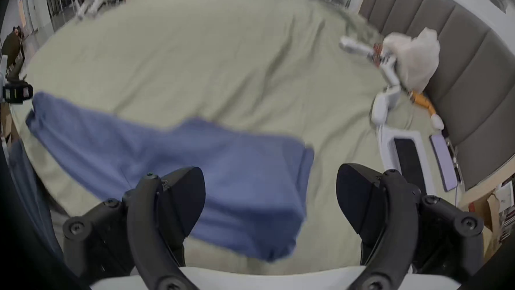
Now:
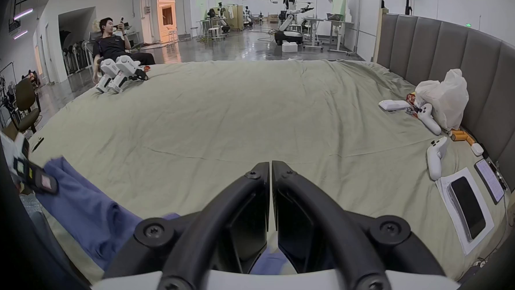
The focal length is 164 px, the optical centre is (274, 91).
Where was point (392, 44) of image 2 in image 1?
out of view
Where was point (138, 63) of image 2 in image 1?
out of view
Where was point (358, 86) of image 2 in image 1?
[326, 22]
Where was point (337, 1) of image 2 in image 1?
out of view
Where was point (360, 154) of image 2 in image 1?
[297, 72]
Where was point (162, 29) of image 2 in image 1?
out of view
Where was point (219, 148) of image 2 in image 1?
[167, 49]
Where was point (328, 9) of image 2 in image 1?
out of view
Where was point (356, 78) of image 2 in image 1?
[327, 17]
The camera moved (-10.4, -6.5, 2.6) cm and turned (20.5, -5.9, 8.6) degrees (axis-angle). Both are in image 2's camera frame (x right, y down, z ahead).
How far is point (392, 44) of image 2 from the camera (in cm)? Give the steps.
In image 1: out of view, so can't triangulate
Estimated depth ≈ 78.7 cm
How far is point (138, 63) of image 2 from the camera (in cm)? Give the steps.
In image 1: out of view, so can't triangulate
Estimated depth ≈ 73.4 cm
